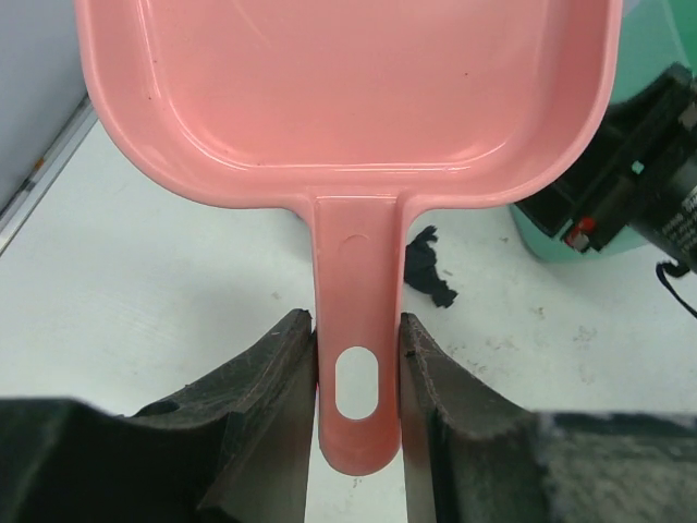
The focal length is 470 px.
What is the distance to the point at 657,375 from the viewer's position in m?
0.568

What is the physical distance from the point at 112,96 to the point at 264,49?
4.5cm

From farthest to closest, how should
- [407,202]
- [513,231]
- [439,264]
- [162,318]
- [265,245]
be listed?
[513,231]
[439,264]
[265,245]
[162,318]
[407,202]

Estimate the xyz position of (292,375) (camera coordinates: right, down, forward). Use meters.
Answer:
(-0.012, 0.024, 0.100)

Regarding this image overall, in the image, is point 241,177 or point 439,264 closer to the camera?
point 241,177

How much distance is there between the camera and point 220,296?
45.6cm

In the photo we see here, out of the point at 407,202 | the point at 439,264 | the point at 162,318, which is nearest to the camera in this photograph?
the point at 407,202

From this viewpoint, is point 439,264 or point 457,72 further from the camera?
point 439,264

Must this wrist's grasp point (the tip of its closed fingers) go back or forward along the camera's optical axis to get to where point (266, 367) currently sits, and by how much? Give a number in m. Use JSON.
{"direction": "back", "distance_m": 0.054}

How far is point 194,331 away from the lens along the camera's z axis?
441 mm

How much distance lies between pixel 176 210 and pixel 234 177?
1.168ft

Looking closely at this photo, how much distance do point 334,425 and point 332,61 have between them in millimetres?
108

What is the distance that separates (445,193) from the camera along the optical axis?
131 mm

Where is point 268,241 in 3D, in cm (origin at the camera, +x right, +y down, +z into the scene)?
(-8.1, -2.0, 48.4)

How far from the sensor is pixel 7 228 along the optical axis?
42.7 cm

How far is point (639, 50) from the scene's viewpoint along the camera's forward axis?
399 mm

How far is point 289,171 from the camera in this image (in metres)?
0.144

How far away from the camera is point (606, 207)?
0.786 ft

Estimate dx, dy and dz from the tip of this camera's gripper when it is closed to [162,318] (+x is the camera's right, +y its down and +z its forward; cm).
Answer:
(-17.1, 3.3, 28.7)

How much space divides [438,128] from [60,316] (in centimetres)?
39.7

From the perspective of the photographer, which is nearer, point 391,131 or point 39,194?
point 391,131

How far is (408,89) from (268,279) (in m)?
0.351

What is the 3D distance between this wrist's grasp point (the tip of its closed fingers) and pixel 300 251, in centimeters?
34.6

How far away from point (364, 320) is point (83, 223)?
400 millimetres

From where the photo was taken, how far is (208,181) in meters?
0.135

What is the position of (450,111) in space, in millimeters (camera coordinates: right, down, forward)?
(32, -46, 144)

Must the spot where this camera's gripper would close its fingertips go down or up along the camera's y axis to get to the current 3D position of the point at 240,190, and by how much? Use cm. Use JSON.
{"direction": "up", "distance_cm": 3.9}
